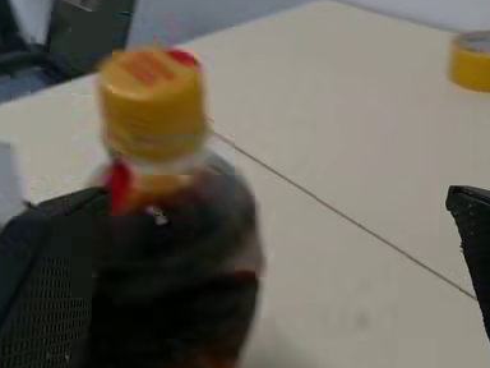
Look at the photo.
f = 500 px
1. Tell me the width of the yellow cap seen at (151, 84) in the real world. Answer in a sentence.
From the image, the width of the yellow cap seen at (151, 84) is estimated at 25 millimeters.
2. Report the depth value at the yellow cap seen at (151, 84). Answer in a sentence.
Seen from the camera, the yellow cap seen at (151, 84) lies at a depth of 120 millimeters.
